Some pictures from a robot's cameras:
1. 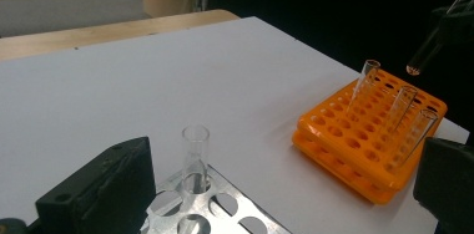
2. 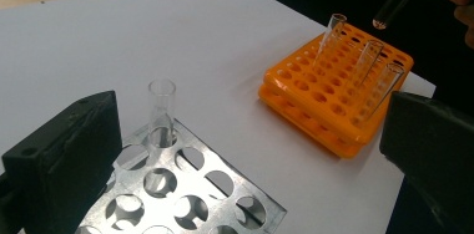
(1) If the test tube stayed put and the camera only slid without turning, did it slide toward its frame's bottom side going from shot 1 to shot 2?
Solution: yes
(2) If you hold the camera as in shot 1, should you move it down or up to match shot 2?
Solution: down
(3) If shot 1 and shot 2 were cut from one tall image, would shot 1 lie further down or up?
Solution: up
